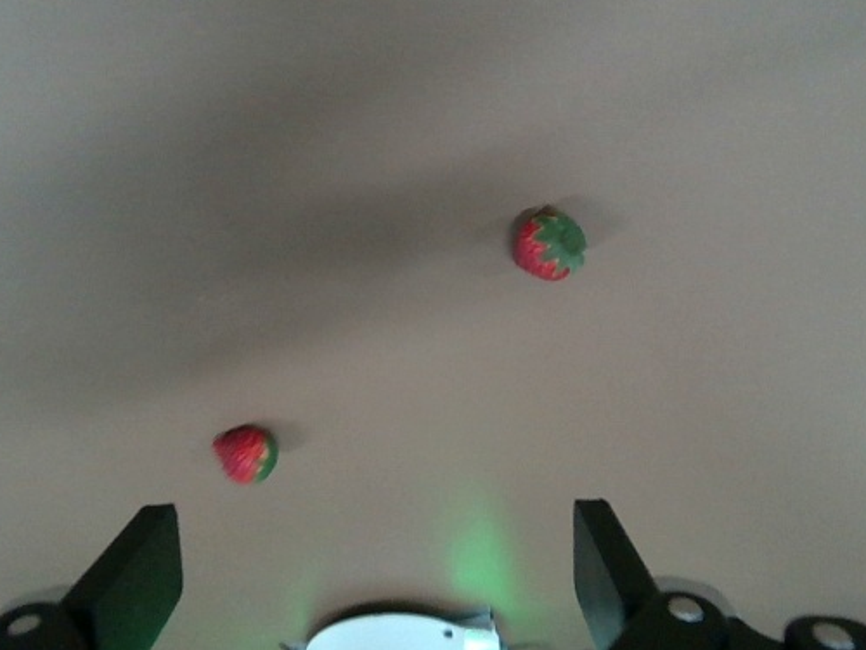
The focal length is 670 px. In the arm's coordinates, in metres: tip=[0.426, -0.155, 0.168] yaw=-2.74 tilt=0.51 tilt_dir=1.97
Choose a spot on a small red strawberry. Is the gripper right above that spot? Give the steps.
Small red strawberry: pixel (549, 243)
Going straight down, the gripper lands at: (392, 172)
Offset right in the image ~ 0.072 m
Offset up in the image ~ -0.030 m
Image right, in the arm's axes = (cos(yaw), sin(yaw)) = (cos(-2.74), sin(-2.74)) = (-0.920, -0.391)
Image up, in the arm's axes = (-sin(yaw), cos(yaw)) = (0.391, -0.920)
Move = offset right * image right + offset up * image up = 0.072 * (-0.920, -0.391) + (-0.030) * (0.391, -0.920) = (-0.078, -0.001) m
Goal = tip + move = (0.426, -0.155) + (-0.078, -0.001) = (0.348, -0.156) m
Distance to move = sqrt((-0.078)**2 + (-0.001)**2) = 0.078 m
Lined up (within 0.02 m)? 0.078 >= 0.02, so no
